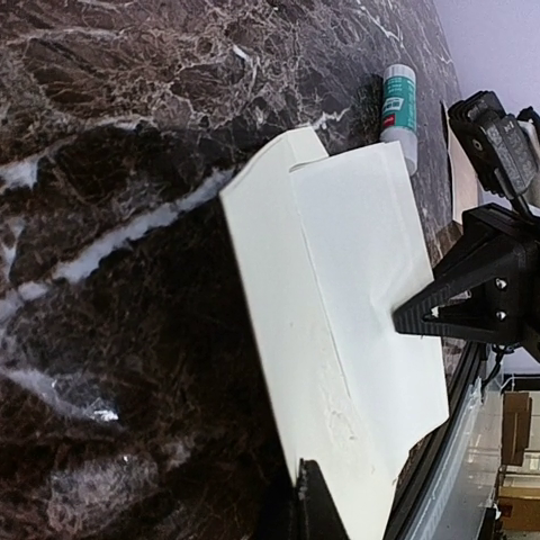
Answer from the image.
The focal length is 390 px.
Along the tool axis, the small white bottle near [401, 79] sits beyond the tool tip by 204 mm.
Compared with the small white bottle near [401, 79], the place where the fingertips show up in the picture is lower.
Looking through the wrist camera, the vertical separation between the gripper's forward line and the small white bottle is 112 mm up.
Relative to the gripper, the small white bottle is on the right.
